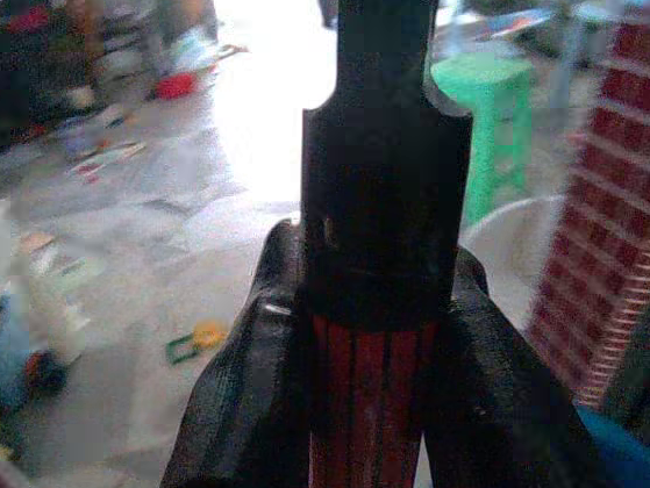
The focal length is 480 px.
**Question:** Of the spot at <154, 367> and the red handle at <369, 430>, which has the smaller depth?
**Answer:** the red handle at <369, 430>

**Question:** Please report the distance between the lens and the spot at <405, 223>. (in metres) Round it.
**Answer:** about 0.06 m

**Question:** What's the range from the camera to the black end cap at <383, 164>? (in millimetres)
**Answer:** about 60 mm

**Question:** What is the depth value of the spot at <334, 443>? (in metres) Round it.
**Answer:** about 0.08 m

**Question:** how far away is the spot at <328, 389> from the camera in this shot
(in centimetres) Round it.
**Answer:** about 8 cm

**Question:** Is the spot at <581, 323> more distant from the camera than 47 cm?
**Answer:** yes

